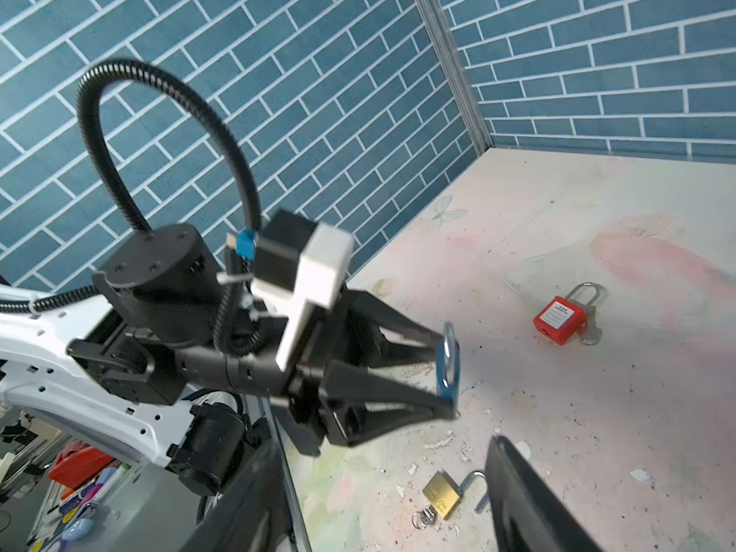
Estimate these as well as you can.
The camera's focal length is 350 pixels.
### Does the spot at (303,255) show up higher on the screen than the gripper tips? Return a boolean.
True

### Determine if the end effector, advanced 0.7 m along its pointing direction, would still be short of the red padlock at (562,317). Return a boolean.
False

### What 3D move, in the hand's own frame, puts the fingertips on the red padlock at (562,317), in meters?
0.225 right; 0.165 down; 0.283 forward

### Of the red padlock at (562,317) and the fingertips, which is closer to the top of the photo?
The red padlock at (562,317)

